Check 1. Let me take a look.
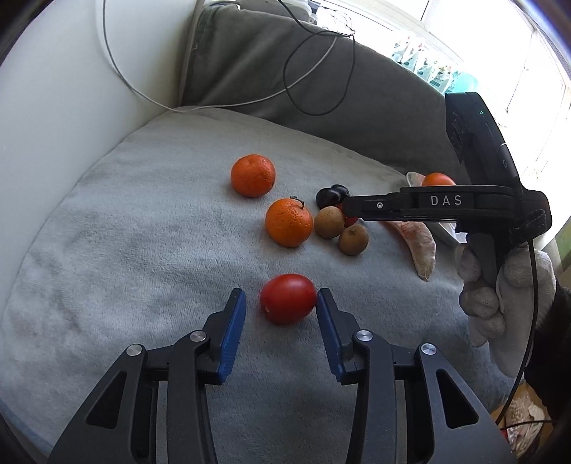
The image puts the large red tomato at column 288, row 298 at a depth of 0.11 metres.
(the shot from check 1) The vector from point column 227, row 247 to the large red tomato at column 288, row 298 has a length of 0.06 metres.
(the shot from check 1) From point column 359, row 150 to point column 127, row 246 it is 0.40 metres.
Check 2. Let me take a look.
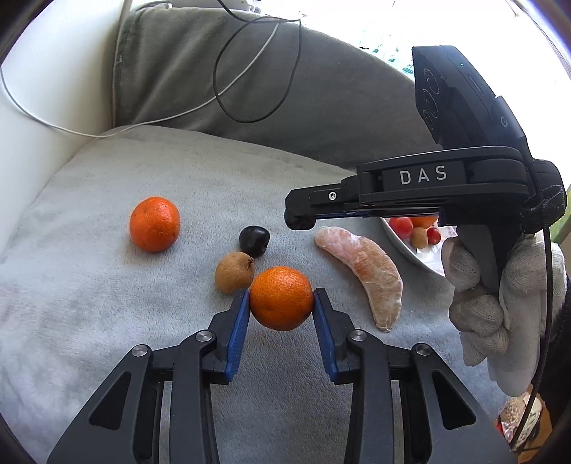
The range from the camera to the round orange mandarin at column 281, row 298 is 0.11 metres.
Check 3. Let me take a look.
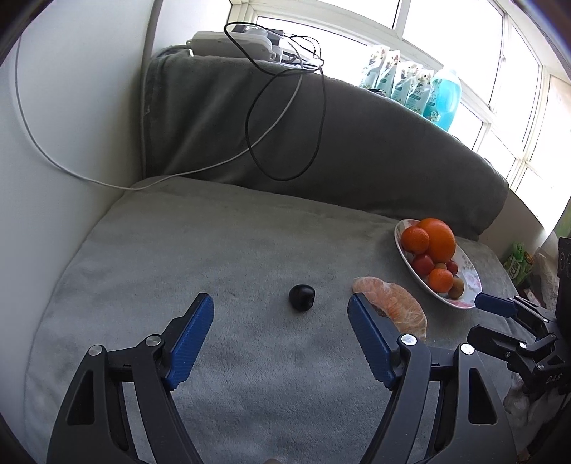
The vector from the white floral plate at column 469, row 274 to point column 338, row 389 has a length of 0.29 metres.
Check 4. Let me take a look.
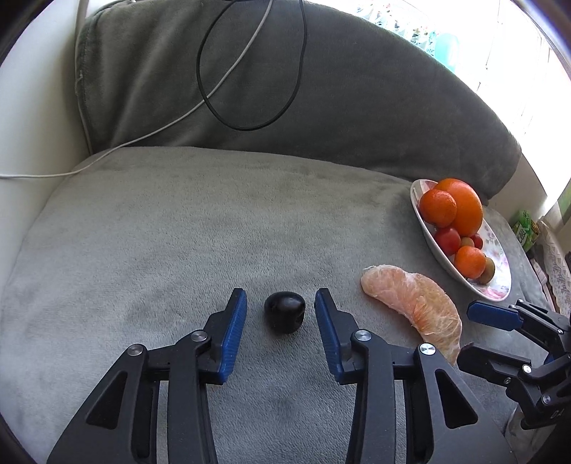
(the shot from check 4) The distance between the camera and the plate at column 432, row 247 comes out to 0.17 metres.
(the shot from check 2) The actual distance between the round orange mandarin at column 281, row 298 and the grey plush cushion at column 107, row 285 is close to 0.12 metres.
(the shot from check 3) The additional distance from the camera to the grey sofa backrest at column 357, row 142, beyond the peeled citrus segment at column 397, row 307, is 0.11 metres.
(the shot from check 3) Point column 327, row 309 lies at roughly 0.20 metres from the camera.
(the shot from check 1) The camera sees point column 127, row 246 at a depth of 0.12 metres.
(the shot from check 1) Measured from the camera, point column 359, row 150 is 0.38 metres away.
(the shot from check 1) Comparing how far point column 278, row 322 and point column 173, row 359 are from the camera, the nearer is point column 173, row 359.
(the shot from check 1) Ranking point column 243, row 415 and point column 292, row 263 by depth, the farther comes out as point column 292, row 263.
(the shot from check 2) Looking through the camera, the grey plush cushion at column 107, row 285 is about 0.11 metres away.
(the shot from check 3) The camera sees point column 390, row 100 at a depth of 0.27 metres.
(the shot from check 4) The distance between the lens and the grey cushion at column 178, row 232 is 0.15 metres.
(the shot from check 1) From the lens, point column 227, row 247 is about 0.15 metres away.
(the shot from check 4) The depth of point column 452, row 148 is 0.27 metres.
